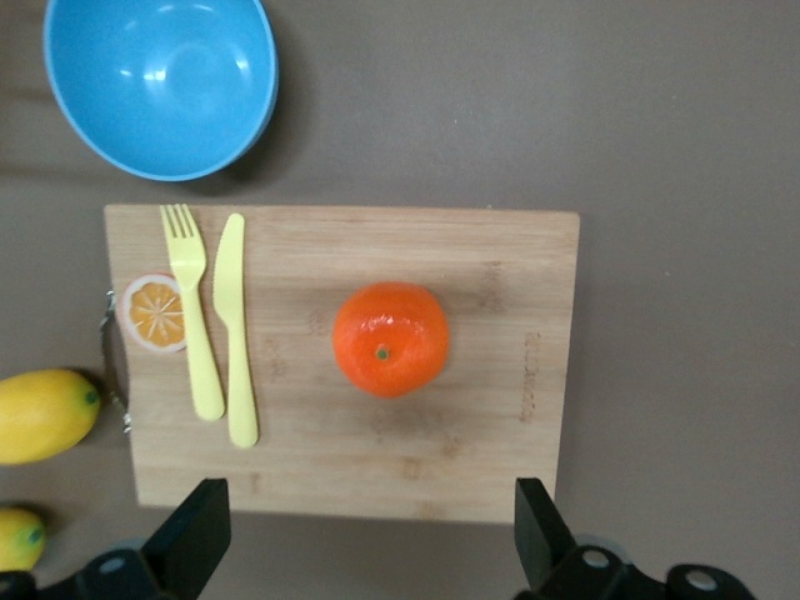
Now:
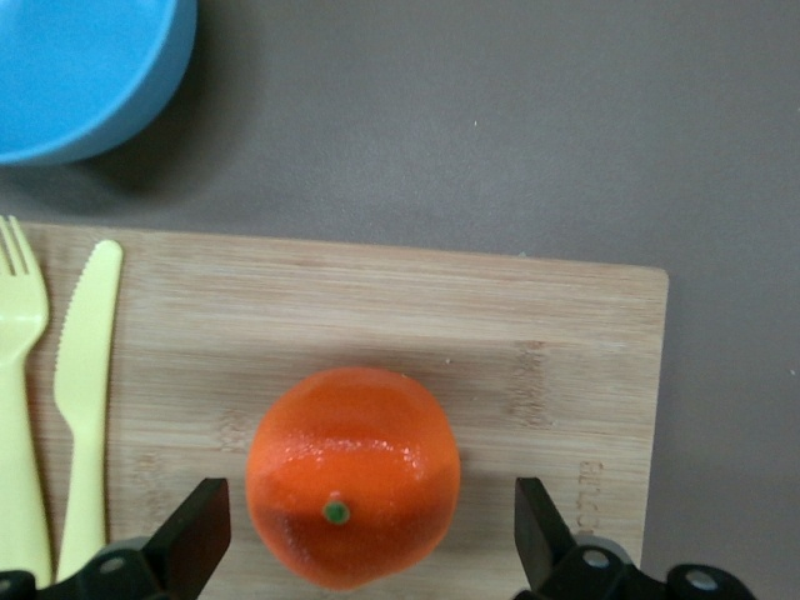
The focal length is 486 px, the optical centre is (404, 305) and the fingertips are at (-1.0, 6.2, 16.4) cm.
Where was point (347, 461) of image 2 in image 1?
[386, 329]
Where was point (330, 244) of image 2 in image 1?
[367, 207]
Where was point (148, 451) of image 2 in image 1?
[269, 337]
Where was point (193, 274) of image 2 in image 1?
[286, 231]
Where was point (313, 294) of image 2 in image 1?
[359, 239]
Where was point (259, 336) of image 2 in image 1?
[329, 266]
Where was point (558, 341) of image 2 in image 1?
[510, 261]
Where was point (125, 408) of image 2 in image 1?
[254, 312]
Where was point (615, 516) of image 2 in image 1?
[548, 365]
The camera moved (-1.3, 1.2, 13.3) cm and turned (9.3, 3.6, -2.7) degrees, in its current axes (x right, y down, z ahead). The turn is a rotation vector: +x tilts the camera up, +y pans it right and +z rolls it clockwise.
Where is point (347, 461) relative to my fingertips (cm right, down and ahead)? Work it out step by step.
In image 1: (386, 329)
Lens distortion: small
Corrected for the turn = (386, 329) rotated by (-9.3, -3.6, 2.7) degrees = (351, 408)
Disparity in y = 408 − 461 = -53 px
Pixels from centre = 408 − 305 = 103 px
Depth = (focal length × move down − pixels from centre × move ahead) ÷ disparity = (486 × 1.2 − 103 × 13.3) ÷ (-53) = (583.2 − 1369.9) ÷ (-53) = -786.7 ÷ (-53) = 14.8 cm
Right of the camera = (x − centre x) × depth ÷ focal length = (347 − 404) × 14.8 ÷ 486 = -1.7 cm
Down from the camera = (y − centre y) × depth ÷ focal length = (461 − 305) × 14.8 ÷ 486 = 4.8 cm
From the fingertips = (right, down, depth) − fingertips = (-1.7, 4.8, 14.8) − (-1.0, 6.2, 16.4) = (-0.7, -1.4, -1.6) cm
Is that point where the fingertips would close? maybe
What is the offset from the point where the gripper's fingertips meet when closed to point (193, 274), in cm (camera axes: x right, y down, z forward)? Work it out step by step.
In image 1: (286, 231)
Lens distortion: small
Corrected for the turn = (286, 231) rotated by (-9.3, -3.6, 2.7) degrees = (257, 304)
Disparity in x = 257 − 193 = 64 px
Pixels from centre = 257 − 404 = -147 px
Depth = (focal length × move right − pixels from centre × move ahead) ÷ disparity = (486 × (-1.3) − (-147) × 13.3) ÷ 64 = (-631.8 − (-1955.1)) ÷ 64 = 1323.3 ÷ 64 = 20.7 cm
Right of the camera = (x − centre x) × depth ÷ focal length = (193 − 404) × 20.7 ÷ 486 = -9.0 cm
Down from the camera = (y − centre y) × depth ÷ focal length = (274 − 305) × 20.7 ÷ 486 = -1.3 cm
From the fingertips = (right, down, depth) − fingertips = (-9.0, -1.3, 20.7) − (-1.0, 6.2, 16.4) = (-8.0, -7.5, 4.3) cm
Is that point where the fingertips would close? no
